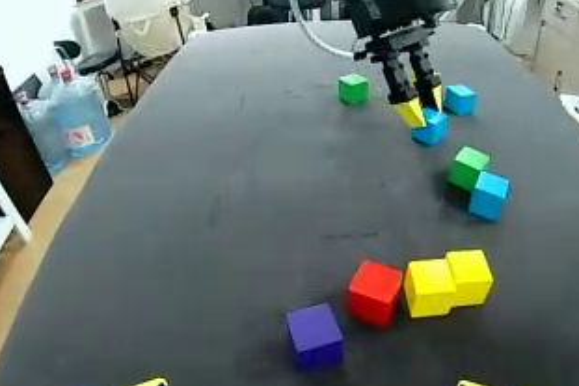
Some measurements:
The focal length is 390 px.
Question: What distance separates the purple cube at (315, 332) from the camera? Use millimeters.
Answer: 246 millimeters

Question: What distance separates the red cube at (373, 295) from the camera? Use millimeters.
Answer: 263 millimeters

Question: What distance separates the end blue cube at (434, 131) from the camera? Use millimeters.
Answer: 418 millimeters

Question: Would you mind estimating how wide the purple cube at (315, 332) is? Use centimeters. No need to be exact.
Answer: 3 centimeters

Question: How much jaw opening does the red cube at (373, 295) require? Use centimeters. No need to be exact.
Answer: 3 centimeters

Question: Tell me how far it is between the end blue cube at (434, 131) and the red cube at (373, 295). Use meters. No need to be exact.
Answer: 0.25 meters

